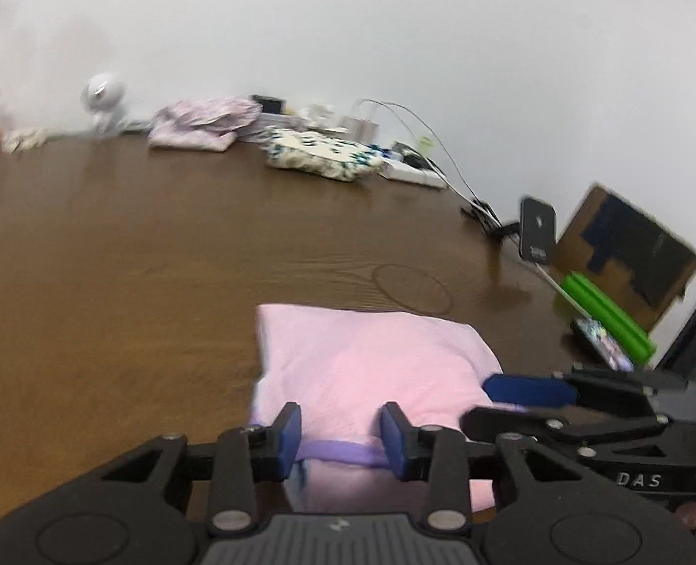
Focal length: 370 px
[INFO] point (495, 121) rearward offset from point (119, 478): 80.3 cm.
[INFO] depth to point (118, 303): 20.3 cm.
[INFO] point (349, 478) or point (114, 380) farther away: Point (114, 380).
[INFO] point (328, 221) depth estimate: 40.4 cm.
[INFO] point (241, 386) camera range: 18.0 cm.
[INFO] point (328, 221)–point (118, 303) distance: 25.0 cm.
[INFO] Euclidean point (114, 380)–point (349, 478): 12.9 cm.
